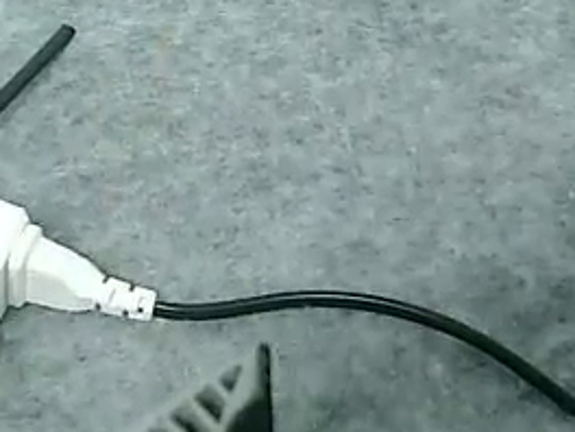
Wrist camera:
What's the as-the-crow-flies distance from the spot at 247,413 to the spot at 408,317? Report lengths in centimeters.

16.4

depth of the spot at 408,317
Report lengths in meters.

0.270

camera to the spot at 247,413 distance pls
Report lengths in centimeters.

11.1

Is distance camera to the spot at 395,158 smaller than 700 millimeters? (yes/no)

Yes

